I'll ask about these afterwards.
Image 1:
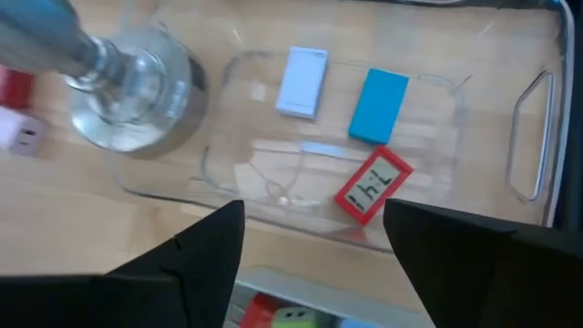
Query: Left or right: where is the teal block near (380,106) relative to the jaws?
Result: Right.
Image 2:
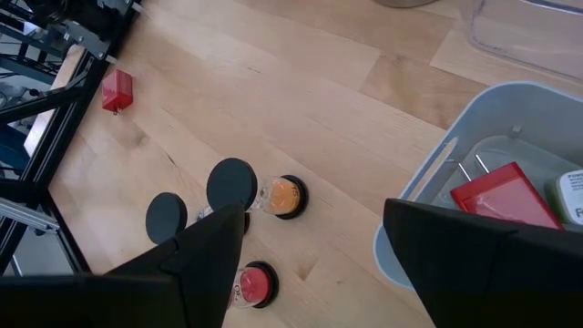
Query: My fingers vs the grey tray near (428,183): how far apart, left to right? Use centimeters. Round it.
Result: Right by 9 centimetres.
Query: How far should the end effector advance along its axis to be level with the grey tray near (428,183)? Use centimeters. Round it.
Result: Roughly 9 centimetres.
